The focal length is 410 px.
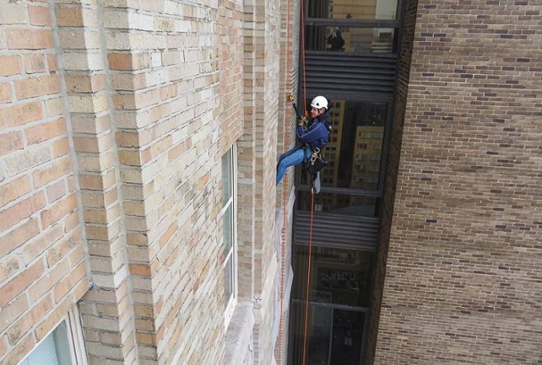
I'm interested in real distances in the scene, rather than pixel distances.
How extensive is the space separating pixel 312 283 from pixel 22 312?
908cm

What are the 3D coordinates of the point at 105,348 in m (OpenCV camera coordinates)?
(-0.77, 0.77, 1.92)

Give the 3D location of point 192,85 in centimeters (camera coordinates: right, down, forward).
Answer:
(-44, -55, 232)

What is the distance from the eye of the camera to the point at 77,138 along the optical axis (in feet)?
5.41

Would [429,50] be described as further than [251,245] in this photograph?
Yes

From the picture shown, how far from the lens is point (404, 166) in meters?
7.70

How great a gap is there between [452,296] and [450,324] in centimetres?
65

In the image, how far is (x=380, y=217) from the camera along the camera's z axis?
9031mm

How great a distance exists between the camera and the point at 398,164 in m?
7.75

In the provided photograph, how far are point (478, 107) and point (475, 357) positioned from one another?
5.19 m

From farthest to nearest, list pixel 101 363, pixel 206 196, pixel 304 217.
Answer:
pixel 304 217 → pixel 206 196 → pixel 101 363

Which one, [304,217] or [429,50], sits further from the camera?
[304,217]

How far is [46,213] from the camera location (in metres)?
1.54

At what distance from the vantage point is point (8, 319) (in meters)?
1.38

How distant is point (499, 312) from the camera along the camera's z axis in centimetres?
822

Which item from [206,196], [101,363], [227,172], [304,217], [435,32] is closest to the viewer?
[101,363]

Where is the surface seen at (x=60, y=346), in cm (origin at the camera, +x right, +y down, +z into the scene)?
(-94, 74, 184)

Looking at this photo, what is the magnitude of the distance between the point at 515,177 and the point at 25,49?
7.96 meters

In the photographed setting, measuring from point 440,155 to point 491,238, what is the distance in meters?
1.91

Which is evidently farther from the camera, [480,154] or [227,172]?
[480,154]

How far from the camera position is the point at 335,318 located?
33.2 ft

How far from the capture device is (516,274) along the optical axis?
7.93 m

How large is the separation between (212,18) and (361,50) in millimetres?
6167
